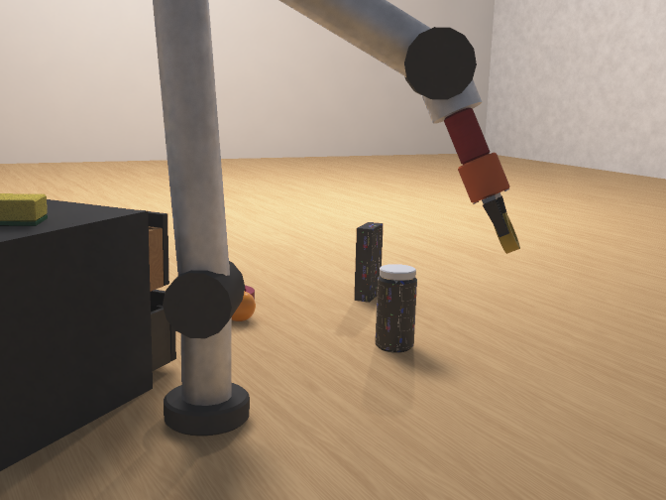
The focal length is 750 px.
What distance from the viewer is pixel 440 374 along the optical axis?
1267 millimetres

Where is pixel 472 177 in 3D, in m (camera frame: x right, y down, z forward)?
(0.184, -0.096, 0.980)

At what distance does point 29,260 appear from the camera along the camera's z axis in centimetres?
93.4

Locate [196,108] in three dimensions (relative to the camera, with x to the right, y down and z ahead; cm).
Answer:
(-17.4, -18.0, 96.2)

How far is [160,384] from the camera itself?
1.20 metres

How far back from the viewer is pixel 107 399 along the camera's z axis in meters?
1.09

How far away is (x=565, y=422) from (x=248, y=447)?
0.47 metres

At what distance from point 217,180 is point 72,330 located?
0.28 meters

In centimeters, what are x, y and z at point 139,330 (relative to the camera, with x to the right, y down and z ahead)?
(-29.2, 12.2, 114.0)

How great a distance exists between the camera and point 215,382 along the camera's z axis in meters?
1.04

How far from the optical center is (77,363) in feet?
3.38

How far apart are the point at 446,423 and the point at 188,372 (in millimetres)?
376

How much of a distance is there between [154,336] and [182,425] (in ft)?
0.73

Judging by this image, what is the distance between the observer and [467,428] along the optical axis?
1.07m

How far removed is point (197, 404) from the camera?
3.430ft

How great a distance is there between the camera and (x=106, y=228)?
3.445 feet
